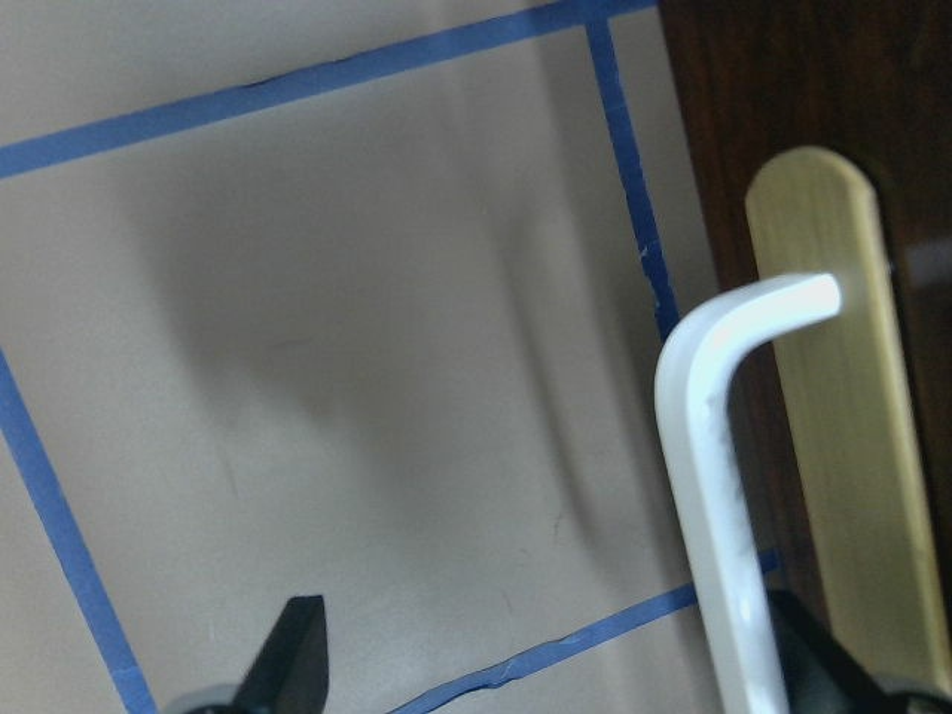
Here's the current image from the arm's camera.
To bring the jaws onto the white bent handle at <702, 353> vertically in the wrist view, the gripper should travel 6.0 cm up.
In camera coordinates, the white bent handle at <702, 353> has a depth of 14.9 cm.
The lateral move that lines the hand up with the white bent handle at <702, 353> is 3.6 cm to the right.
